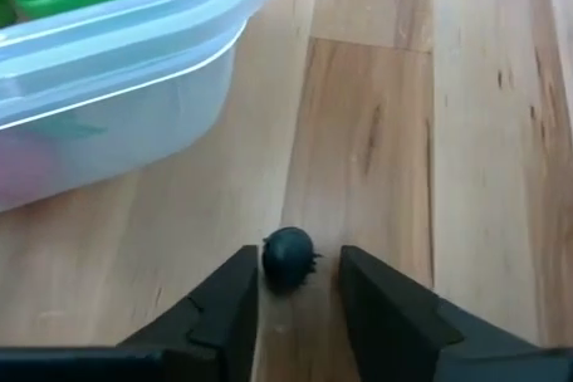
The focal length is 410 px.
From the wrist camera's point of view, how high or low is the tiny dark berry at x=287, y=256 relative to the gripper's aim?
=> 0.5 centimeters up
In this image, is the tupperware at x=21, y=111 less than 10 centimeters from the tips of the fingers? Write 1 for yes and 0 for no.
=> 1
